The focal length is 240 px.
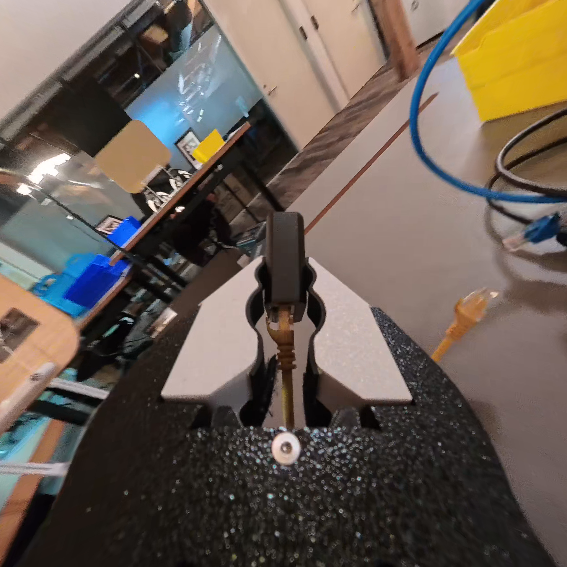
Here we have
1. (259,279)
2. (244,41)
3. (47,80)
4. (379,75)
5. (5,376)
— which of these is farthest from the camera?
(379,75)

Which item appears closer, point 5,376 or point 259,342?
point 259,342

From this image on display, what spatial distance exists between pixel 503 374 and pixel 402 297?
0.099 metres

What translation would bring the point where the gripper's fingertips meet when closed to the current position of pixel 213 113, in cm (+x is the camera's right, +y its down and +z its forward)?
(-97.1, -234.9, 315.5)

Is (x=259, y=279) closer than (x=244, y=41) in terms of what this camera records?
Yes

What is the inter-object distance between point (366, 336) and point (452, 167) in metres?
0.356

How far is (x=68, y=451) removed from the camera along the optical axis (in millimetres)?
2161

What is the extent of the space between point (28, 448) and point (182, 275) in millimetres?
3401

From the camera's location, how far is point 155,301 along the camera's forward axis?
143.03 inches

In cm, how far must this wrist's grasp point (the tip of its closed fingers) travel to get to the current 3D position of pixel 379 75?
522.5

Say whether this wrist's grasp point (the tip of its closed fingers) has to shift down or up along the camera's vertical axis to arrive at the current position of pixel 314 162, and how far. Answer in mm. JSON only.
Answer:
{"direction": "up", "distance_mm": 1569}

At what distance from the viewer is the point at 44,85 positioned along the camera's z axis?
2.536 m

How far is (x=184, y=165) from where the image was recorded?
3242 mm

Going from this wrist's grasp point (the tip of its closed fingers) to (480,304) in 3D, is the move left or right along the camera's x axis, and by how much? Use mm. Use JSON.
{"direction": "right", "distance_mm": 133}

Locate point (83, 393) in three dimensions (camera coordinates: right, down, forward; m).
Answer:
(-0.332, 0.182, 0.394)

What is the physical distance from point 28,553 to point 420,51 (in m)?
4.998

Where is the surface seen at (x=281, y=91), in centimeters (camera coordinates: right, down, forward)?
(-2.9, -287.1, 355.6)

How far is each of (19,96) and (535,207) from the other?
13.751ft

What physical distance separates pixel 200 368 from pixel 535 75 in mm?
440

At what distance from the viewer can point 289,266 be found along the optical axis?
0.118 m

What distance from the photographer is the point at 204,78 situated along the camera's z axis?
123.94 inches

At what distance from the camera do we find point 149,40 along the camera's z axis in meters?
2.829

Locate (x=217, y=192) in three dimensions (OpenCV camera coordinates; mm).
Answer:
(-1016, -1404, 3678)

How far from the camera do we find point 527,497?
0.401ft

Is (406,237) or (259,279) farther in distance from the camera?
(406,237)

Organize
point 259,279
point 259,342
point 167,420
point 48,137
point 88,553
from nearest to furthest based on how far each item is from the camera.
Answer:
point 88,553 → point 167,420 → point 259,342 → point 259,279 → point 48,137

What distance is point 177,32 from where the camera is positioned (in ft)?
9.543
